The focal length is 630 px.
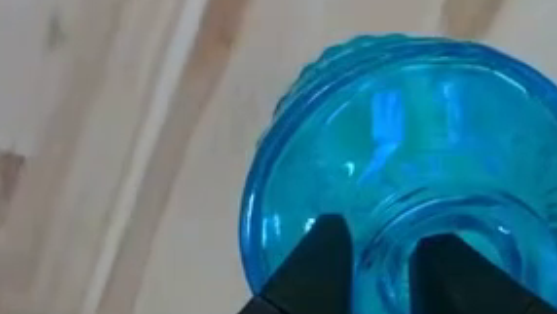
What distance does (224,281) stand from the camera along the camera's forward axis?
10.55 inches

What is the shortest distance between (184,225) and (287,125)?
0.534 feet

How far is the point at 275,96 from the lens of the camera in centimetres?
26.4

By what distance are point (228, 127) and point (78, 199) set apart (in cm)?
6.6

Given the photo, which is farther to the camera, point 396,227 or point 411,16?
point 411,16

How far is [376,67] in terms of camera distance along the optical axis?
0.108 metres

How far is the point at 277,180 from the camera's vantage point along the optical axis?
0.363 feet

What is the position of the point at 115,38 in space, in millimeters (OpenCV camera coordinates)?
(-64, -47, 253)

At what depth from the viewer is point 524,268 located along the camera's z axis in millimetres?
105

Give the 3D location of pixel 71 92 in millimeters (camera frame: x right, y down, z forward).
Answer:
(-81, -25, 253)

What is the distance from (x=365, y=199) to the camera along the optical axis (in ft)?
0.344

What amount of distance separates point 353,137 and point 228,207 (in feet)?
0.539

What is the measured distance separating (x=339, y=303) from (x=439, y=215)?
0.107ft

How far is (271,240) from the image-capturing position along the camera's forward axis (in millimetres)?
114

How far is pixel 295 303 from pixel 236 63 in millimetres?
196

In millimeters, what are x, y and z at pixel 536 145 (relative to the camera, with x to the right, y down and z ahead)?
(46, -2, 109)

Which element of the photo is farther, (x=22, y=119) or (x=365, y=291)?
(x=22, y=119)

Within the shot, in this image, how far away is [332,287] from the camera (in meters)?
0.078

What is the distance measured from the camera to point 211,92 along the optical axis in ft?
0.854

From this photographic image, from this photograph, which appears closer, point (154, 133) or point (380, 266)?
point (380, 266)

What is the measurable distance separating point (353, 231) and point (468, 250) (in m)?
0.020
